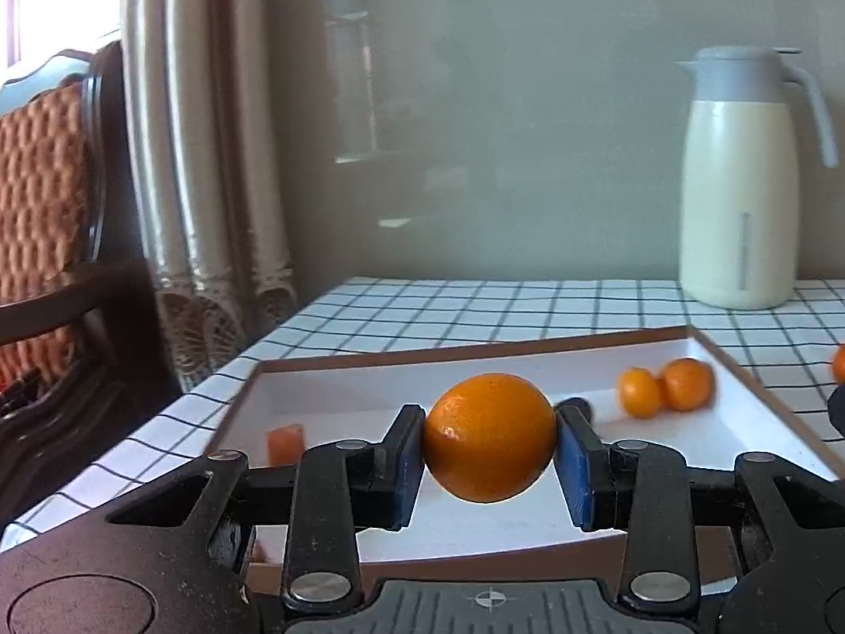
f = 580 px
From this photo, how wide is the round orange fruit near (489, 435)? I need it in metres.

0.034

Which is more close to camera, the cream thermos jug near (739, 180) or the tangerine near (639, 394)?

tangerine

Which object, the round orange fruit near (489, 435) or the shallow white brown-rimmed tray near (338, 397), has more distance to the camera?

shallow white brown-rimmed tray

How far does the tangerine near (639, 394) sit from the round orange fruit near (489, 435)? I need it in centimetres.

27.7

